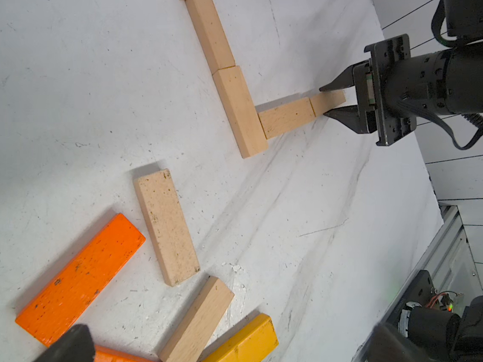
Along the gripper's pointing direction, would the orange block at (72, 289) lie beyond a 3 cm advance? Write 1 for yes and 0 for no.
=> 1
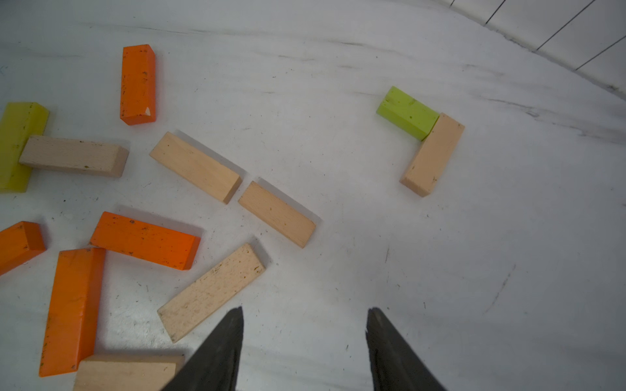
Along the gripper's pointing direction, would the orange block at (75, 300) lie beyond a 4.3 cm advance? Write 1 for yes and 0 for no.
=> 1
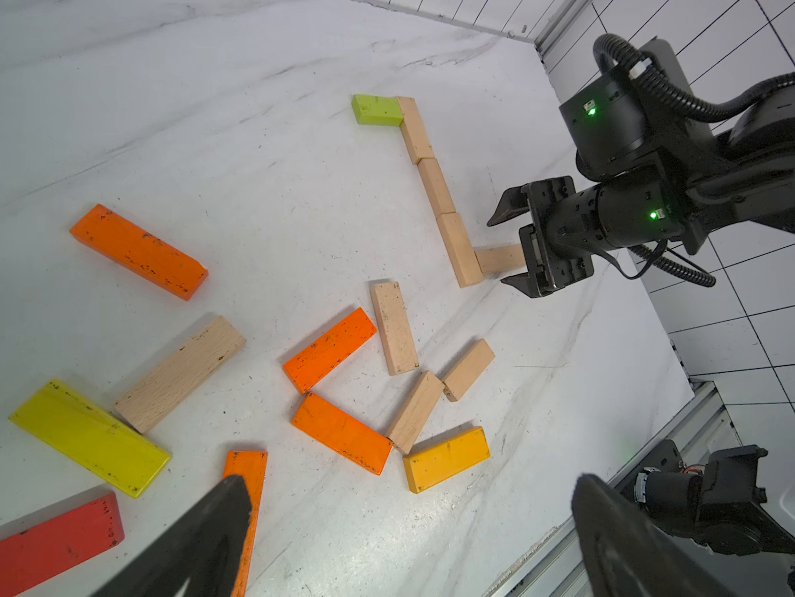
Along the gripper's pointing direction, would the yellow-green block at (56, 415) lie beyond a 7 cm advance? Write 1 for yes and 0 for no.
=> 1
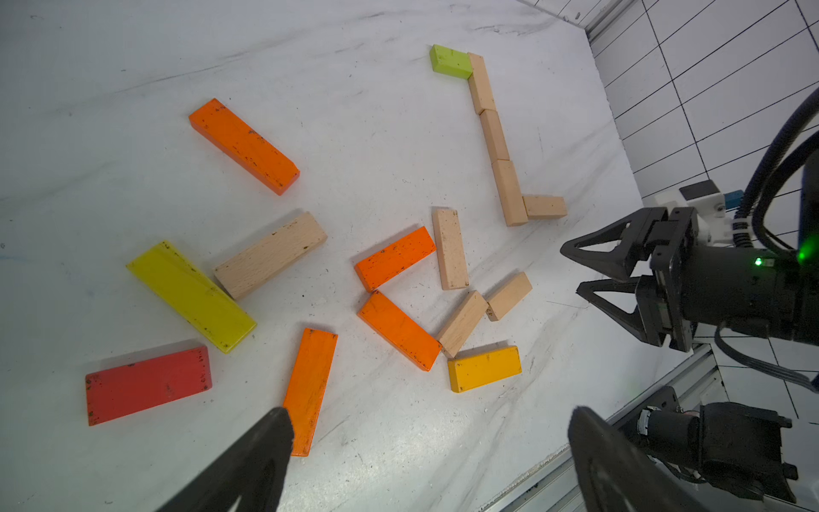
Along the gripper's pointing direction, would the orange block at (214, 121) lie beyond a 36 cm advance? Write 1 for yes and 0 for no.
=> 0
